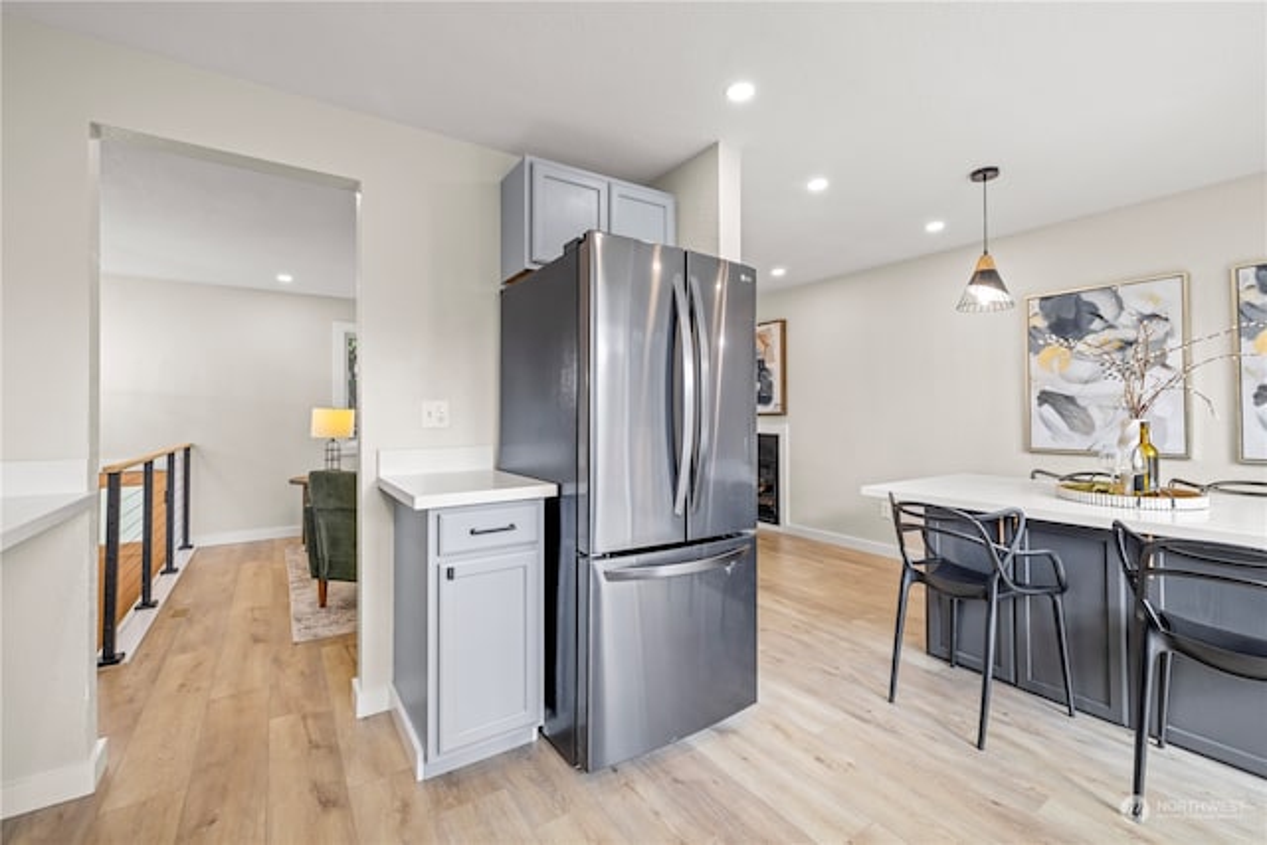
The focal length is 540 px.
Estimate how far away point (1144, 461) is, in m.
2.117
